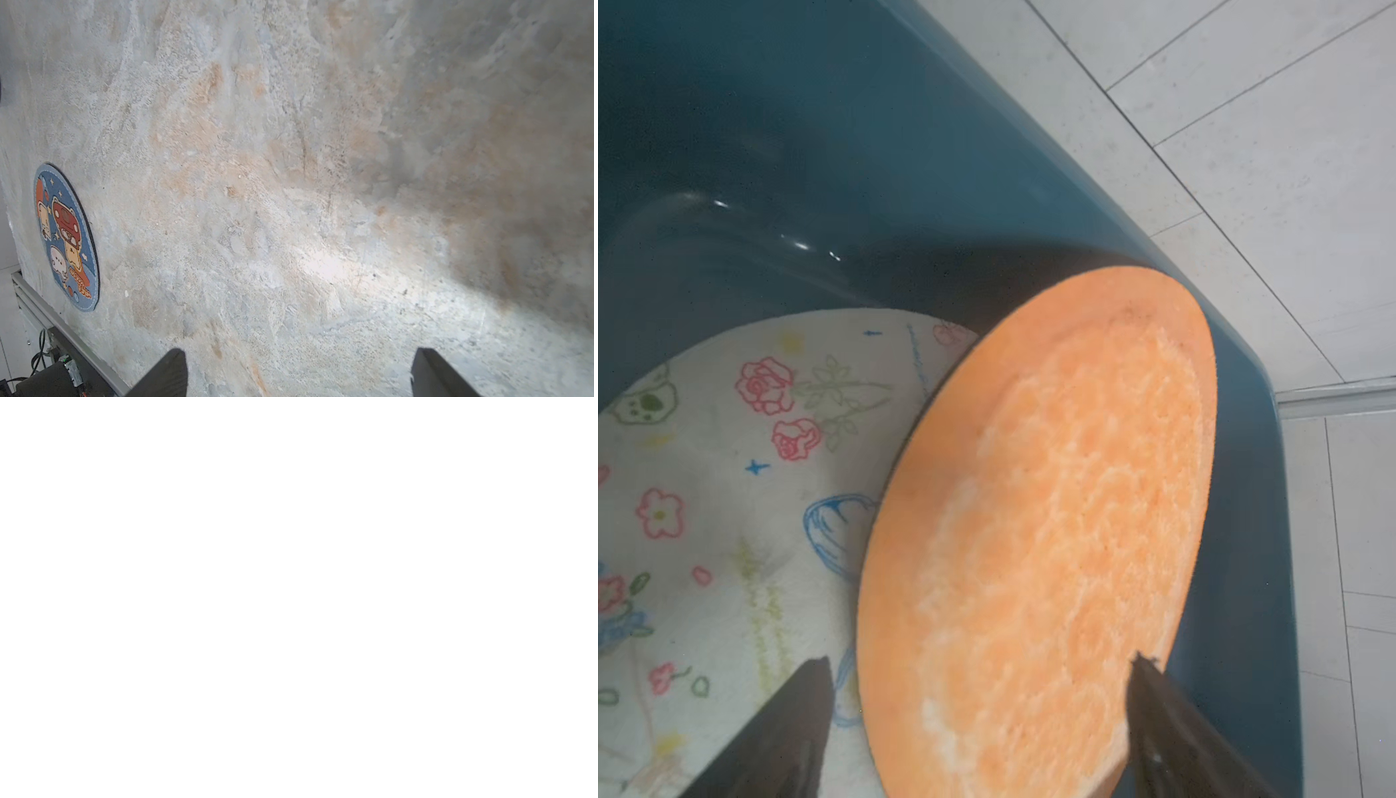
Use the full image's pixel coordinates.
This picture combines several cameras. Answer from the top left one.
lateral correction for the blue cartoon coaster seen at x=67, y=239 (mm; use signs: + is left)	298
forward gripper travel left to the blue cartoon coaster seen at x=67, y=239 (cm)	24.0
